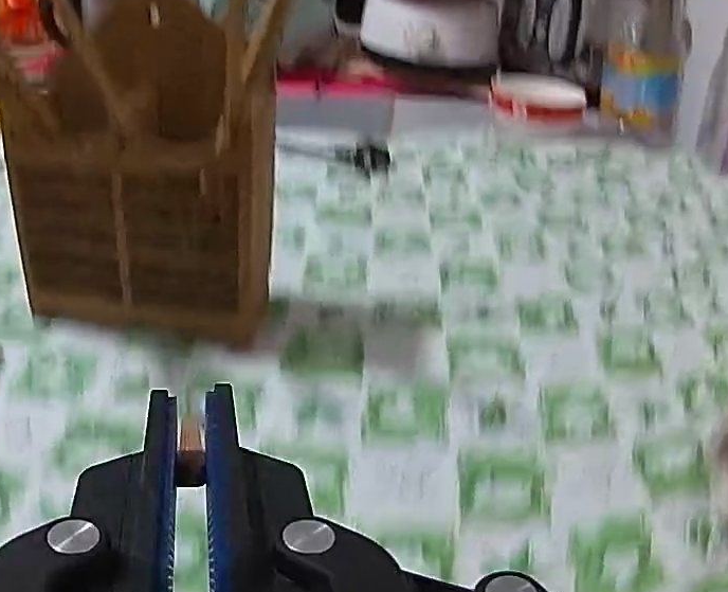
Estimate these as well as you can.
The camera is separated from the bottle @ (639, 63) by 71.8 centimeters.
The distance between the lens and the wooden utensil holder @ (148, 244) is 33.9 centimeters.
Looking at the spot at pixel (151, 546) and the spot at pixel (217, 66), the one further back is the spot at pixel (217, 66).
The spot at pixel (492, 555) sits 25.4 centimeters from the camera.
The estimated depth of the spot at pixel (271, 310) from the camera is 40.1 centimeters.
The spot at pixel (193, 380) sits 33.5 centimeters from the camera.
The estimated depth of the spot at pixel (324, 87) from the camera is 95.2 centimeters.
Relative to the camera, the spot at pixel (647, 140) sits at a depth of 74.8 centimeters.
